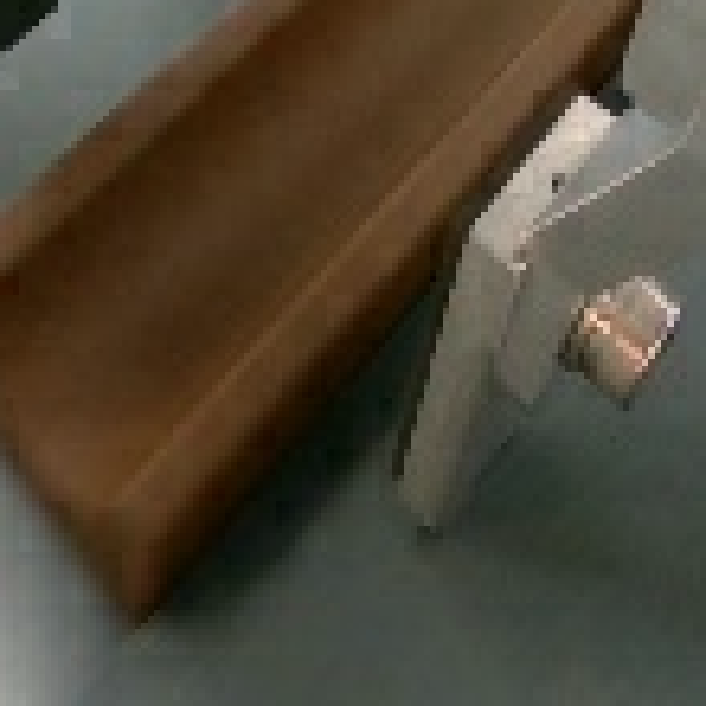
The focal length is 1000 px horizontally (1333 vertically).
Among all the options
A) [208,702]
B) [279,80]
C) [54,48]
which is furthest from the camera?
[54,48]

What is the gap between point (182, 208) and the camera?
0.541ft

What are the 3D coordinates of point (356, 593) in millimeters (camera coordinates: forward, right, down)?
(162, 0, 29)

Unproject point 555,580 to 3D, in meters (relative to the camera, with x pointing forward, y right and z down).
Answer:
(0.173, 0.032, 0.028)

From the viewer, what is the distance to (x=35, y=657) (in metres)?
0.15

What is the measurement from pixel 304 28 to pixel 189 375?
56mm

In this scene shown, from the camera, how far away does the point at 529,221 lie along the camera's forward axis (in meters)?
0.12

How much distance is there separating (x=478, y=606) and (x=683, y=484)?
4.4cm

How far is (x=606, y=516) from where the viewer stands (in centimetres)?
18.0

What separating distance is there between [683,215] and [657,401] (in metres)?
0.09

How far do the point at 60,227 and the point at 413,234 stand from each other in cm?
5.6

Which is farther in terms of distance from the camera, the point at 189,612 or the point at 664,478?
the point at 664,478

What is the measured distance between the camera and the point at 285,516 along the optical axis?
164 mm

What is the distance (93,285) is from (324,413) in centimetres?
4.2

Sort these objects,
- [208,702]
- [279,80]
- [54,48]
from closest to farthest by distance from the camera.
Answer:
1. [208,702]
2. [279,80]
3. [54,48]

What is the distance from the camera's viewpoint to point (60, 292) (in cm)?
15.2

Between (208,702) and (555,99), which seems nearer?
(208,702)

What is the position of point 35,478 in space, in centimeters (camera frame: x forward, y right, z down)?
(15.0, -4.9, 1.5)

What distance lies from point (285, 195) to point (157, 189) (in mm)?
23

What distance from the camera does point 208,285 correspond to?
16.2 cm

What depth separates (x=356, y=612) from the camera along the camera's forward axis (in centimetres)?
16.1

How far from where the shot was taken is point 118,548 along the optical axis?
0.14 m
